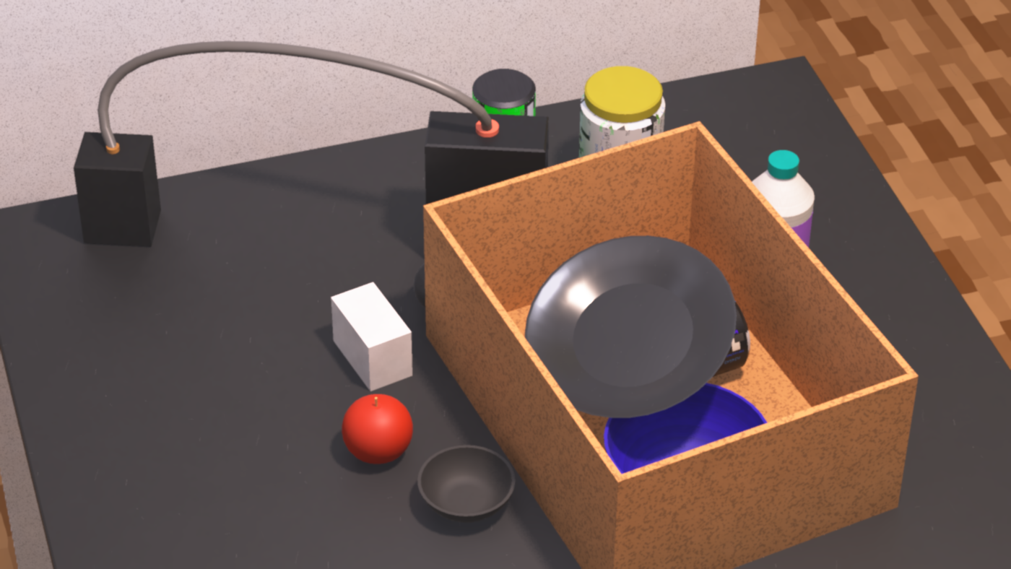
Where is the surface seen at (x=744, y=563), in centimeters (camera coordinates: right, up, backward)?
(21.7, -25.4, -234.2)

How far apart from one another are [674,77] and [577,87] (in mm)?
123

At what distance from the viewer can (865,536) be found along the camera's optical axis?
2.368m

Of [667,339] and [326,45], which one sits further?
[326,45]

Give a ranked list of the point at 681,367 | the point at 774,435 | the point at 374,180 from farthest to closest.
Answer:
the point at 374,180 → the point at 681,367 → the point at 774,435

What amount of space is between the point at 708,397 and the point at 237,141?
0.767m

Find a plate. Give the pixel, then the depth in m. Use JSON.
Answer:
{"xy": [632, 325], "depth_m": 2.442}

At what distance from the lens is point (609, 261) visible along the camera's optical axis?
8.121ft

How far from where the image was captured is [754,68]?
9.485 ft

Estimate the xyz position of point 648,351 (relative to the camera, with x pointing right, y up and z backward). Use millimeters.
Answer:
(135, -63, -2423)

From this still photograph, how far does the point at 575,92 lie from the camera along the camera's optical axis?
305.4 cm

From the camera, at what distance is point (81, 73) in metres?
2.821

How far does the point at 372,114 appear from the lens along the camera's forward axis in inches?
117.44

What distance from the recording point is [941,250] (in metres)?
3.827

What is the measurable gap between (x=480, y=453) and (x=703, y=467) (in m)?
0.268

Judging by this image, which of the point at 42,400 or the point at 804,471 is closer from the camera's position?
the point at 804,471

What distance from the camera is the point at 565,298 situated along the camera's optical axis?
246.6 cm

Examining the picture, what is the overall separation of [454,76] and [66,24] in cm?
46.6

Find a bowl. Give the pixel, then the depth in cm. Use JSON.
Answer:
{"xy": [466, 483], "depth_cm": 241.0}
